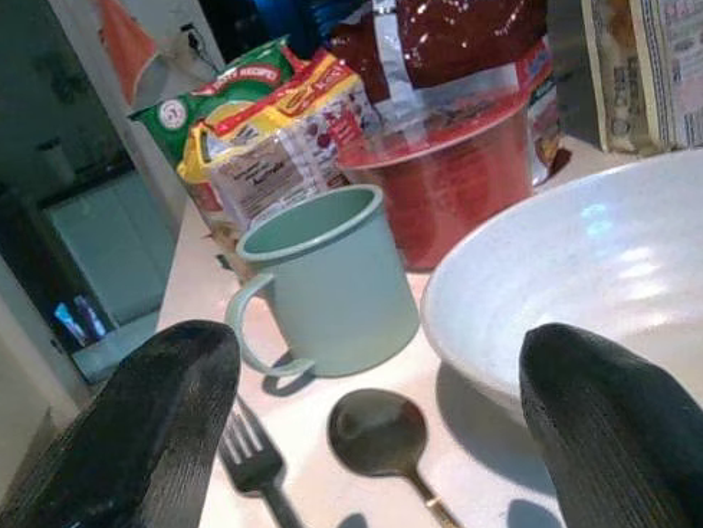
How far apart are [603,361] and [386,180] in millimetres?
285

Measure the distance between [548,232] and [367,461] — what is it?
124mm

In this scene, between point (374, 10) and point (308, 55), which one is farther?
point (308, 55)

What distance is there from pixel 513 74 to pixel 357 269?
0.708 feet

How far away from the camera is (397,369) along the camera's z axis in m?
0.305

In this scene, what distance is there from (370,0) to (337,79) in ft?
0.223

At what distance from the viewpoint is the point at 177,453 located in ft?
0.227

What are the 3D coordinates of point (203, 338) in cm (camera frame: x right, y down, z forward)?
(-2.3, 1.2, 8.9)

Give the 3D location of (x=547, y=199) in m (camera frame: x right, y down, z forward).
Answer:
(0.084, -0.028, 0.257)

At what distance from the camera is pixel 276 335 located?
38.1 centimetres

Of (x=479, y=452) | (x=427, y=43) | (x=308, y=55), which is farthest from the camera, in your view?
(x=308, y=55)

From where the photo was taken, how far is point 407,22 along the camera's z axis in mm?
437

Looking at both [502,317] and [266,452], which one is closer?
[502,317]

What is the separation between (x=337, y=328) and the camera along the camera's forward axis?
0.302 m

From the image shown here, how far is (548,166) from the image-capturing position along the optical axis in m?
0.457

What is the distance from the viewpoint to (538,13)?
43.4cm

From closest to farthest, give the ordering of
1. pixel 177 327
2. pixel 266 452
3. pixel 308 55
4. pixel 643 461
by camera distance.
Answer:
pixel 643 461
pixel 177 327
pixel 266 452
pixel 308 55

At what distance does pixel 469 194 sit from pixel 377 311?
0.336 feet

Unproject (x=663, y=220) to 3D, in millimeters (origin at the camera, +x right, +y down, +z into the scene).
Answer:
(127, -17, 242)

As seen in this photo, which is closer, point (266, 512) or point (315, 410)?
point (266, 512)

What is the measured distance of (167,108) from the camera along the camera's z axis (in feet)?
1.612

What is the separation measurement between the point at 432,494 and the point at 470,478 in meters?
0.016

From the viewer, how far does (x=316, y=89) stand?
1.443 feet
